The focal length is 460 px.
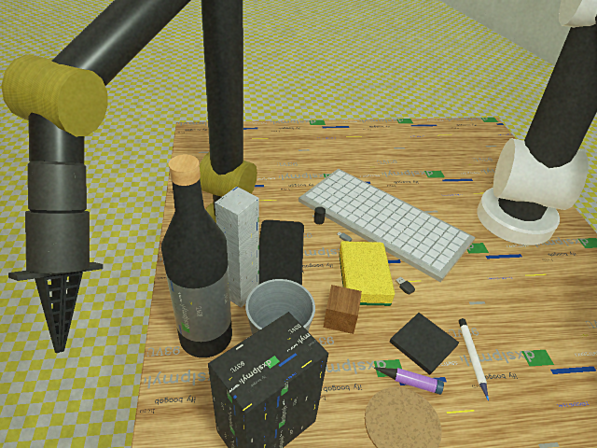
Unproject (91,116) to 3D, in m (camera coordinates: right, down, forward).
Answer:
(-0.220, -0.115, 0.485)

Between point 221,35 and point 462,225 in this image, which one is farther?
point 462,225

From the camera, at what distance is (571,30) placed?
0.690 metres

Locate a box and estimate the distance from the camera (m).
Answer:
(268, 385), 0.443 m

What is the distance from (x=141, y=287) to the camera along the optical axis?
1775 millimetres

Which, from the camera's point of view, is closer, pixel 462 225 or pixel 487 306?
pixel 487 306

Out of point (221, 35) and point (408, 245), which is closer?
point (221, 35)

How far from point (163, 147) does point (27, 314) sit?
1147 mm

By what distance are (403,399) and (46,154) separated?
1.690 feet

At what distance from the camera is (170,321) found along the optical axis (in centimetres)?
67.7

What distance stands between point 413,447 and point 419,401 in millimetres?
61

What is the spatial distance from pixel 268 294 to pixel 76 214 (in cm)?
26.4

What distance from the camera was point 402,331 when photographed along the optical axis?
0.679 m

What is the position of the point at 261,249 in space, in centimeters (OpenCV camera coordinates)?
(-6.3, 4.4, 78.5)

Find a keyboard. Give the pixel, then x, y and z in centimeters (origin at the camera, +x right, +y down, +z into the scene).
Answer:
[390,223], at (16.6, -0.1, 84.1)

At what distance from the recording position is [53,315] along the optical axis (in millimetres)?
500

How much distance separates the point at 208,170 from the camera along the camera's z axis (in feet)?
2.394

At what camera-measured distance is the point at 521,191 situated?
31.18 inches

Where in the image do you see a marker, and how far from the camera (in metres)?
(413,379), 0.617 metres

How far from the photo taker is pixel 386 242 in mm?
809
